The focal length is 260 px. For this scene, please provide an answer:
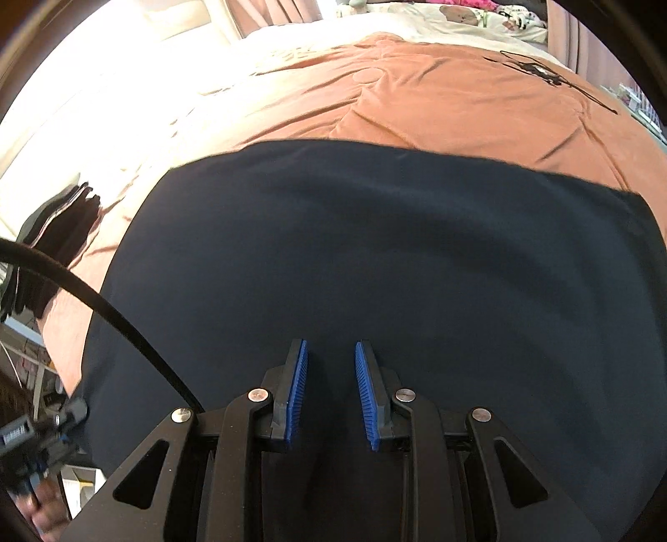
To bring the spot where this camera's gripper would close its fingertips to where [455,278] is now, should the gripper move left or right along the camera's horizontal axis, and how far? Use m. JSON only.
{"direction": "right", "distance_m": 0.062}

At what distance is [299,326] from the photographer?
0.419 ft

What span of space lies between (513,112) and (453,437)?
0.35m

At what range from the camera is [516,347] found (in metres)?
0.11

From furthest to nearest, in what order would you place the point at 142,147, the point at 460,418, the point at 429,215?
the point at 142,147, the point at 429,215, the point at 460,418

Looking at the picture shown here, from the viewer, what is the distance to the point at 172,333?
0.14 metres

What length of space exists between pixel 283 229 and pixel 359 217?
4.6 centimetres

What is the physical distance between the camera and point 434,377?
0.368ft

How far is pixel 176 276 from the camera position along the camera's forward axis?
0.16m

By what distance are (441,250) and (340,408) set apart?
95 mm

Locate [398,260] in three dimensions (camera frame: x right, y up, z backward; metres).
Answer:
(0.035, 0.008, -0.135)

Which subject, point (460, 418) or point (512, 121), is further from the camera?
point (512, 121)

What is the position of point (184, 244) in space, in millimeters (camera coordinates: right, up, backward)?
(-108, 23, -170)

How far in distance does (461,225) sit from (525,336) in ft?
0.23

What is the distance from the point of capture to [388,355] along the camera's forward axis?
0.12 m

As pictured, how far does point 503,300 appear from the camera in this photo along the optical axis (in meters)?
0.12

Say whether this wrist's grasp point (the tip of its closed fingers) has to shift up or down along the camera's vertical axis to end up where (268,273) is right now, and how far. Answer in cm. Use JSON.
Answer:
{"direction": "up", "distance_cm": 3.8}

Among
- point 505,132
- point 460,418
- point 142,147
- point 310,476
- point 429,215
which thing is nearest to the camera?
point 460,418

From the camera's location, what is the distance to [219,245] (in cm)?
16.1

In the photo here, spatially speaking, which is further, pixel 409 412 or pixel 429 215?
pixel 429 215

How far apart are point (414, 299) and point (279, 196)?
10.8 cm

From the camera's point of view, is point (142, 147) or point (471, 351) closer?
point (471, 351)

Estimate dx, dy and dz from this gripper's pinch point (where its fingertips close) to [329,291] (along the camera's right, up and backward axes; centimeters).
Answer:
(-0.2, 2.9, -0.3)

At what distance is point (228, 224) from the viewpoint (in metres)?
0.17

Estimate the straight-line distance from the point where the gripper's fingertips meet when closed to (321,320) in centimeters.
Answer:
1.6

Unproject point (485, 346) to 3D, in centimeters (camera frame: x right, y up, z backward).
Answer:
(7.6, -3.5, -11.1)

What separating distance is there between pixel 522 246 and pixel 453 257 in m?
0.04
